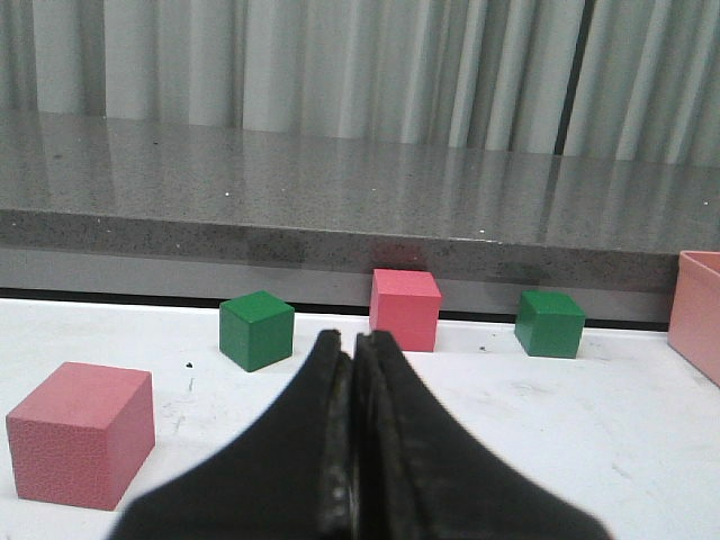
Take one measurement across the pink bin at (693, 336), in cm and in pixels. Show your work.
Actual span ≈ 11.5 cm
Edges: (694, 251), (694, 363)
Apparent span = 363 - 251 = 112 px
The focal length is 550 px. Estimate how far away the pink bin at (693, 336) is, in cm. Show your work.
Distance = focal length * actual span / apparent span = 550 * 11.5 / 112 = 56.5 cm
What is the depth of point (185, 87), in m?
1.137
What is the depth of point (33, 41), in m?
1.096
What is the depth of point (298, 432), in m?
0.076
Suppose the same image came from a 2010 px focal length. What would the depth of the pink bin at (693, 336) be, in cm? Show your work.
Distance = focal length * actual span / apparent span = 2010 * 11.5 / 112 = 206.4 cm
